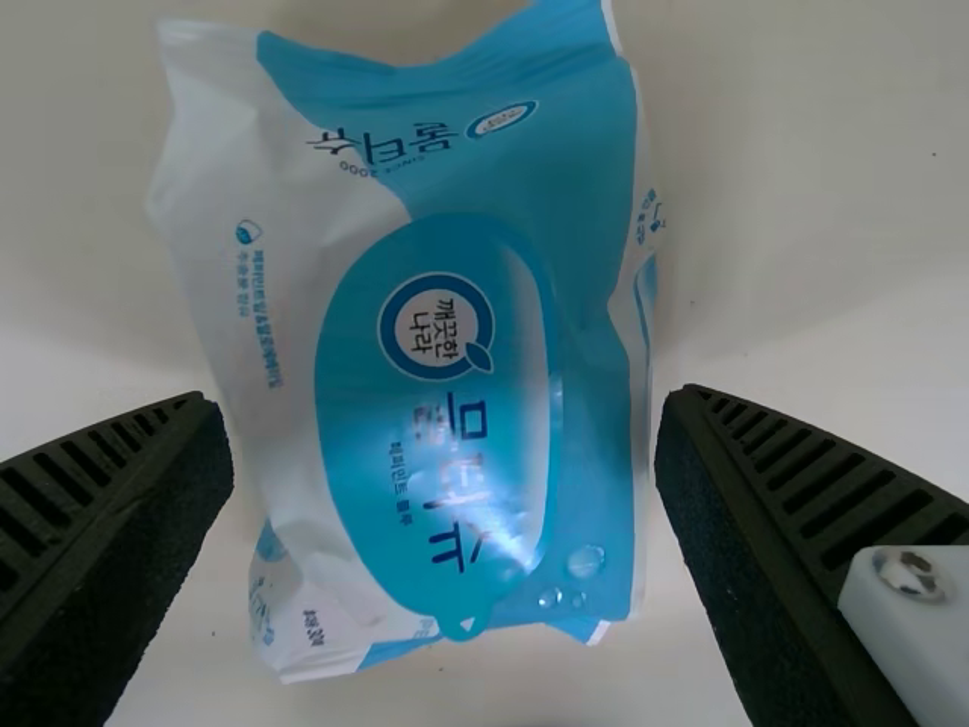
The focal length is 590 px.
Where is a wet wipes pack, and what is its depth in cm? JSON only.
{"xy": [412, 246], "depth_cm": 9.3}
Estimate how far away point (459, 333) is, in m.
0.10
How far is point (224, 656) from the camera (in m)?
0.18
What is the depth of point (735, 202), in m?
0.14
